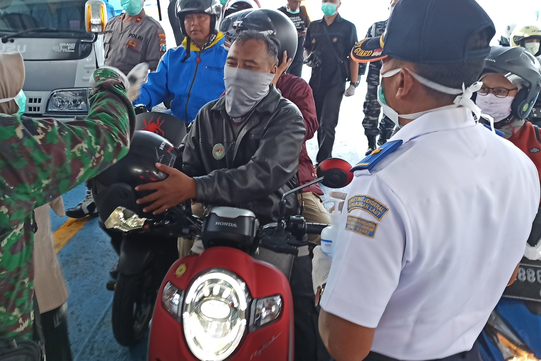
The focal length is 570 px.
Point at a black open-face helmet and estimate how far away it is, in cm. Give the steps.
Position in the image: (133, 174)
Edge pixels: (98, 212), (165, 139)
Size in the image = sqrt((165 - 98)^2 + (212 - 139)^2) = 99 px
Physical size: about 27.4 cm
Distance from the camera = focal length * physical size / size in the image = 570 * 27.4 / 99 = 157.8 cm
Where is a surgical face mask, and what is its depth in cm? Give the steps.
Position in the image: (426, 82)
Edge pixels: (378, 97), (490, 117)
Size in the image = sqrt((490 - 378)^2 + (117 - 97)^2) = 114 px
Physical size: about 22.3 cm
Distance from the camera = focal length * physical size / size in the image = 570 * 22.3 / 114 = 111.5 cm
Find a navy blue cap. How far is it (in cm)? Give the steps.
Position in the image: (430, 29)
Edge pixels: (350, 53), (487, 16)
Size in the image = sqrt((487 - 350)^2 + (53 - 16)^2) = 142 px
Physical size: about 27.4 cm
Distance from the camera = focal length * physical size / size in the image = 570 * 27.4 / 142 = 110.0 cm
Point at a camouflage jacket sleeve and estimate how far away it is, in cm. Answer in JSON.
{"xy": [62, 144], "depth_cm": 121.8}
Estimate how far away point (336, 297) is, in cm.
106.9
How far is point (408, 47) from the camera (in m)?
1.10
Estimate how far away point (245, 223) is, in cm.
147.7
